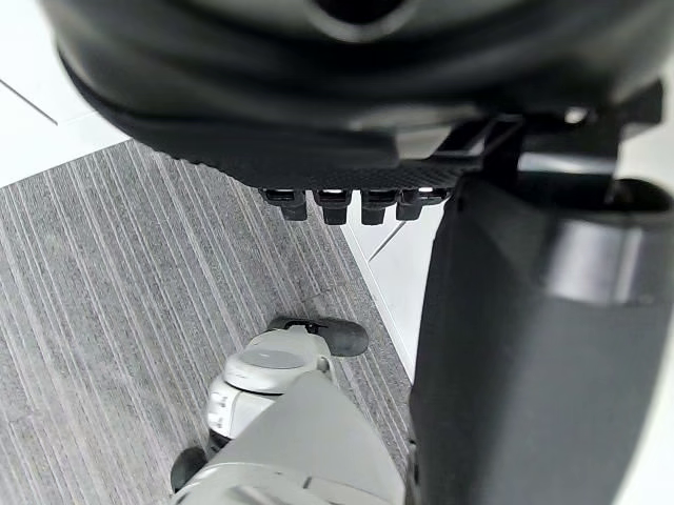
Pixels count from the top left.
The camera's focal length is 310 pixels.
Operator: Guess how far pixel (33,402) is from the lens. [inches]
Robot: I'd say 22.7 in.
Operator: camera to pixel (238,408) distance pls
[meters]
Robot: Approximately 0.321 m.
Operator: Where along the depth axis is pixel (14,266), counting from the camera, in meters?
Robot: 0.599 m from the camera.
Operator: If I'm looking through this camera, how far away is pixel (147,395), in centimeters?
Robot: Somewhere near 58.3 cm.
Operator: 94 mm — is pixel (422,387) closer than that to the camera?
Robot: yes
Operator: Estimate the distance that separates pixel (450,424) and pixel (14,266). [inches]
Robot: roughly 33.9 in
